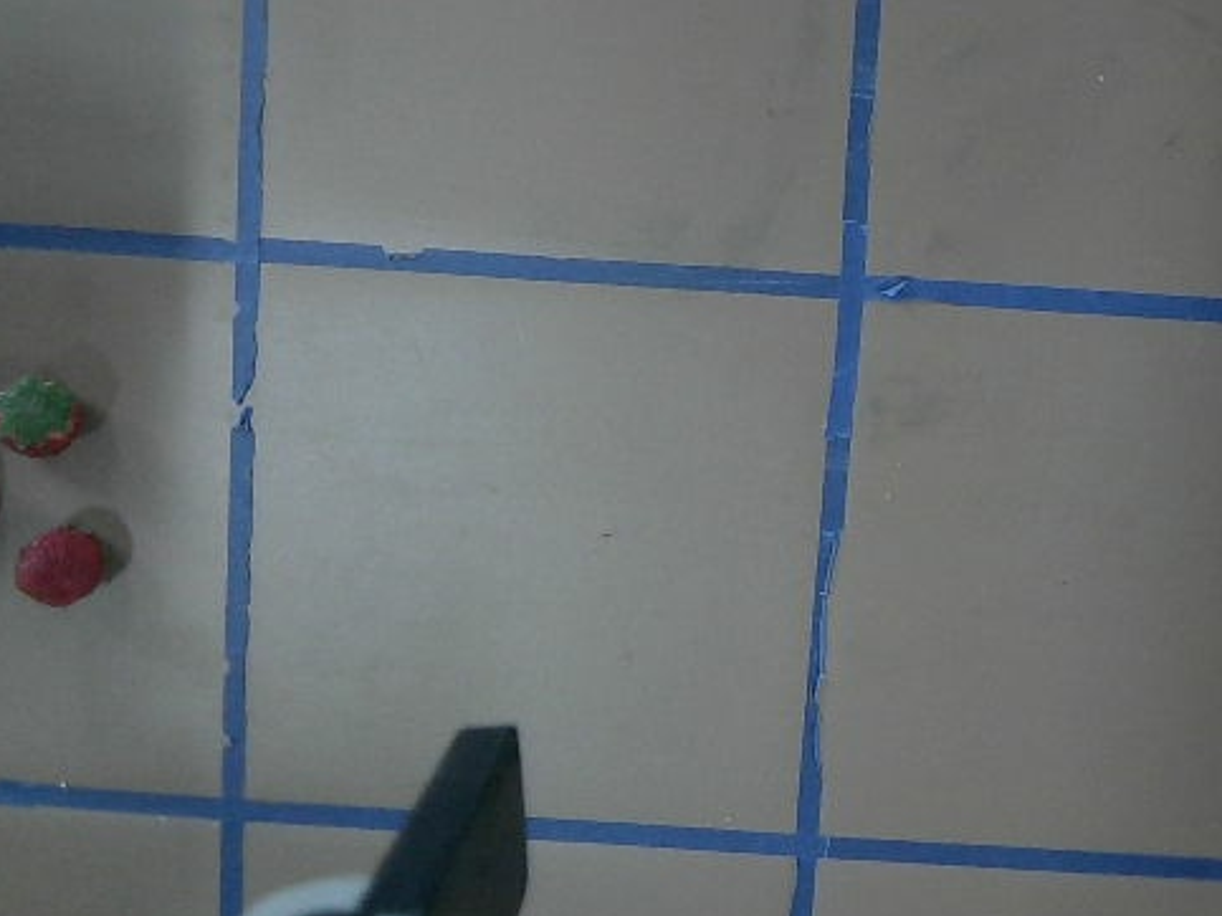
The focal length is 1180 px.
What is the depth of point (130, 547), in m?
0.488
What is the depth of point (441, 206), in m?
0.475
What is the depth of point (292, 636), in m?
0.491
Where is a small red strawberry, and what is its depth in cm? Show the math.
Position in the image: (61, 563)
Endpoints: (60, 527), (60, 606)
Span in the image = 606 - 527 = 79 px
True span: about 3.1 cm
Depth = focal length * true span / span in the image = 1180 * 3.1 / 79 = 46.3 cm
